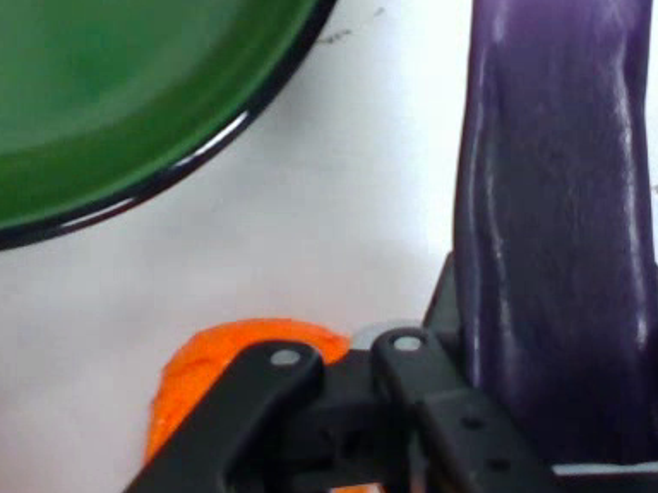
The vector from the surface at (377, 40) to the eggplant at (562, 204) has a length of 17.0 centimetres.
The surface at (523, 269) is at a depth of 15.5 centimetres.
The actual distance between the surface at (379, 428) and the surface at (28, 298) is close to 17.2 centimetres.
